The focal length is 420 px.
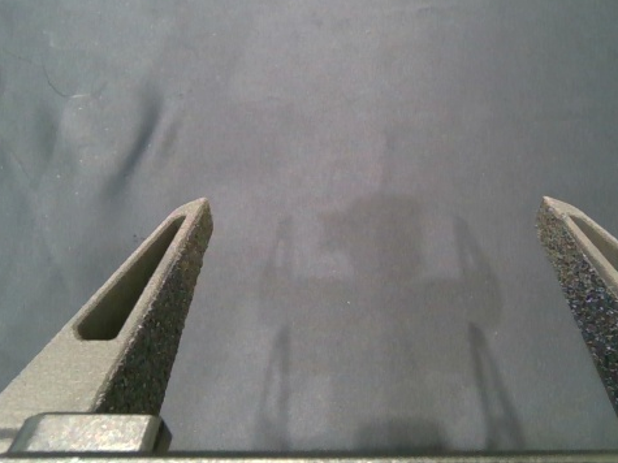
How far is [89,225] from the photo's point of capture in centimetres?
26.6

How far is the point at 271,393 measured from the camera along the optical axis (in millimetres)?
214

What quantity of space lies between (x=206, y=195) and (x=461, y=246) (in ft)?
0.503

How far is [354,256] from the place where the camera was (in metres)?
0.235

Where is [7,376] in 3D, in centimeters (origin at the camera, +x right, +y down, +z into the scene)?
(-16.2, 7.8, 23.6)

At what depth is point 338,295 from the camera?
0.747ft

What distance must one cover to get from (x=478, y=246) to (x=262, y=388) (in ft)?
0.450

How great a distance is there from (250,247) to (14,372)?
0.142m

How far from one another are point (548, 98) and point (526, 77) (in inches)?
0.81

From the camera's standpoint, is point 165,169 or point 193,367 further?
point 165,169

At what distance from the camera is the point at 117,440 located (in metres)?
0.063

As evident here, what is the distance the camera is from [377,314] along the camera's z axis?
0.726 feet

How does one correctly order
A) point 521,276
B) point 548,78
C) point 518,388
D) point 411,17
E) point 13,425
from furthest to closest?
1. point 411,17
2. point 548,78
3. point 521,276
4. point 518,388
5. point 13,425

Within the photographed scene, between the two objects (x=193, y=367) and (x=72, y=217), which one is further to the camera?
(x=72, y=217)

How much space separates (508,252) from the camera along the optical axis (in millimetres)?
224

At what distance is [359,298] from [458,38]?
196 mm

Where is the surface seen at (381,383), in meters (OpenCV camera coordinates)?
(0.036, 0.076, 0.208)

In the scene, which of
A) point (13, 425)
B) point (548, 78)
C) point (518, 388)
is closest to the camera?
point (13, 425)

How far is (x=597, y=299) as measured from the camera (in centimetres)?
9.1

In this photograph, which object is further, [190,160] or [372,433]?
[190,160]

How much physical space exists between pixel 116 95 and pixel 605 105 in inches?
12.86

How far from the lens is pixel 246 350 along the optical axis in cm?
22.4

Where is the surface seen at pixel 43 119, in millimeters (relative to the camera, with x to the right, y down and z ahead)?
(-186, -79, 308)
